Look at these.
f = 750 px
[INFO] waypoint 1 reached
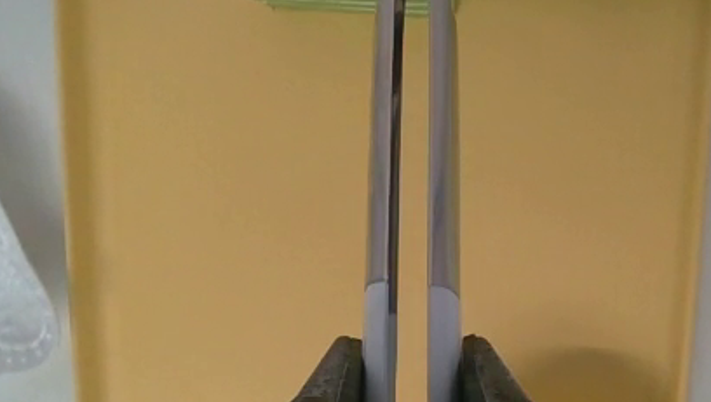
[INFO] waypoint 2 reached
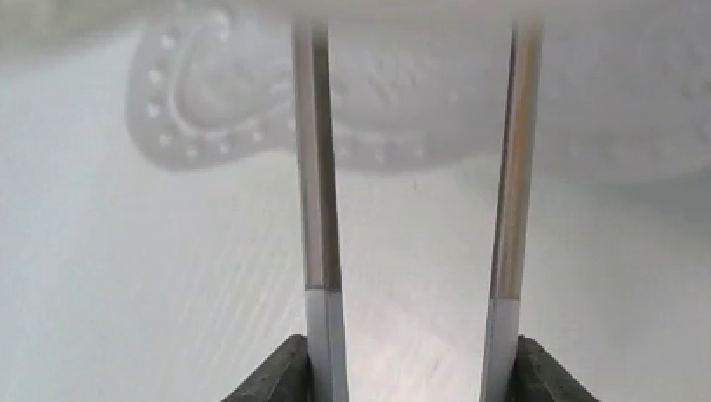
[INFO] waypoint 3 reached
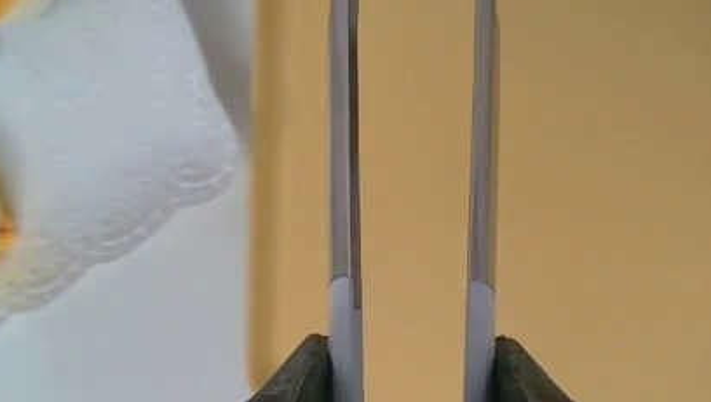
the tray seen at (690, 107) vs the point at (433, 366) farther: the point at (433, 366)
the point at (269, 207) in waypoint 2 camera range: 21.6cm
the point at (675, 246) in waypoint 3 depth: 23.2cm
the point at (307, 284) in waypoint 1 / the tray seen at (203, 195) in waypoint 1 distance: 5.0cm
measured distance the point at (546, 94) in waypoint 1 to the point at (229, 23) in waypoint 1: 11.2cm
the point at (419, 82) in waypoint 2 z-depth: 18.7cm
